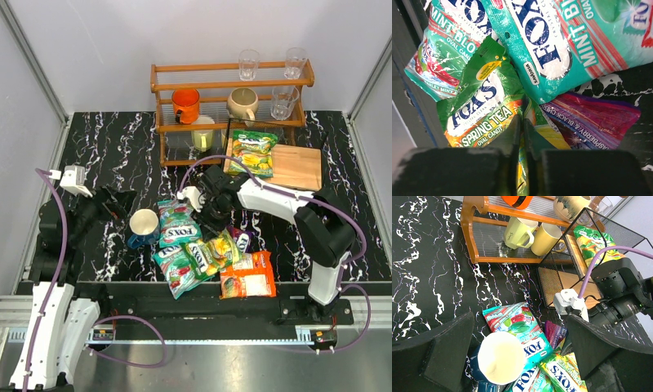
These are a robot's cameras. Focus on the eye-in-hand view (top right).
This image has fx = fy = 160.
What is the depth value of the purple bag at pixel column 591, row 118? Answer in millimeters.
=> Somewhere near 140 mm.
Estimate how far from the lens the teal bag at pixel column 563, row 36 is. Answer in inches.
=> I'd say 5 in.
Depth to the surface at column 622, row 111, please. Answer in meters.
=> It's 0.13 m away.
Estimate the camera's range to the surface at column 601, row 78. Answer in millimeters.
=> The surface at column 601, row 78 sits about 151 mm away.
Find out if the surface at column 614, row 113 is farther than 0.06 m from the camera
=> Yes.
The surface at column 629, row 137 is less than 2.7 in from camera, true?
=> No.
